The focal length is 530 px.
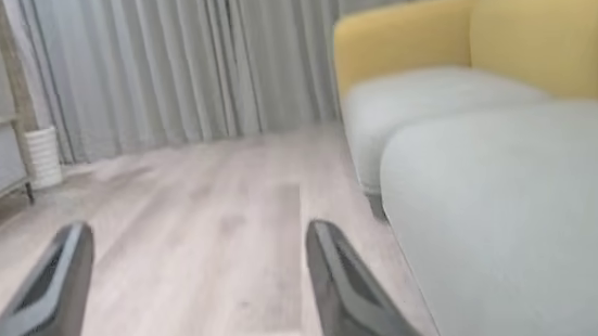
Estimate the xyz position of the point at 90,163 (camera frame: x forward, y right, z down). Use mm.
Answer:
(3715, -1520, -42)

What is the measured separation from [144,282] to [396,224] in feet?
2.568

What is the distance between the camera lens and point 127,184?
282.7cm

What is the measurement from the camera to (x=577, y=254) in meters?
0.689

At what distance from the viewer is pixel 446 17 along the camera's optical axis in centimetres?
270.6

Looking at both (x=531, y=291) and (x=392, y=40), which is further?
(x=392, y=40)

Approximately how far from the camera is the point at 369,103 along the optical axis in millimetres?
2067

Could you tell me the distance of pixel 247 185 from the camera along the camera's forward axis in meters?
2.499

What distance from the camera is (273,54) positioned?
12.005ft

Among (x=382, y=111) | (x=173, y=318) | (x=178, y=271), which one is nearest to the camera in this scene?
(x=173, y=318)

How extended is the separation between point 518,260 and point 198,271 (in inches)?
43.56

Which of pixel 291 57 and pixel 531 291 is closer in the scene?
pixel 531 291

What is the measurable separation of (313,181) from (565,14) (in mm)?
1098

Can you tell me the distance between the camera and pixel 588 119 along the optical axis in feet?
4.107

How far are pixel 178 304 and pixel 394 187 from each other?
0.654 meters

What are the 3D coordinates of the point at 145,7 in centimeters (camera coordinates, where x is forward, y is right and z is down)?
(355.3, -103.8, -109.7)

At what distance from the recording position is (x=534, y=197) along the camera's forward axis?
868mm

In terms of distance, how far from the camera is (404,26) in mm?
2725

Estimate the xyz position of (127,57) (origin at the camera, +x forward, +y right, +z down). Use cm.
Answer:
(362.5, -119.6, -78.0)

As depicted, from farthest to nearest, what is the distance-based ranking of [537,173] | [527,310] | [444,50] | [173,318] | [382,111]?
[444,50] → [382,111] → [173,318] → [537,173] → [527,310]

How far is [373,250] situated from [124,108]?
8.644 feet

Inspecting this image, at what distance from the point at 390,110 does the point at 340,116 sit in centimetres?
192.1

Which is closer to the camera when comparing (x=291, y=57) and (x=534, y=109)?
(x=534, y=109)
